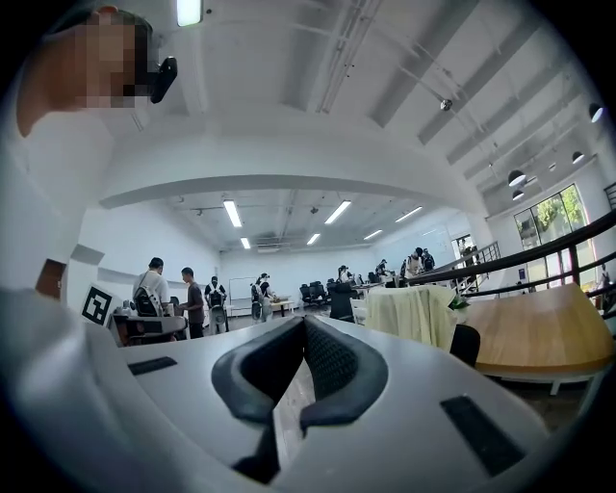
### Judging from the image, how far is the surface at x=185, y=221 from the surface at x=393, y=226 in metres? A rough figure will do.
7.6

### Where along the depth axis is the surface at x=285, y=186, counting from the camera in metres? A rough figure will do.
1.5

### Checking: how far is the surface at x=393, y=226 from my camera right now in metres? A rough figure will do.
5.8

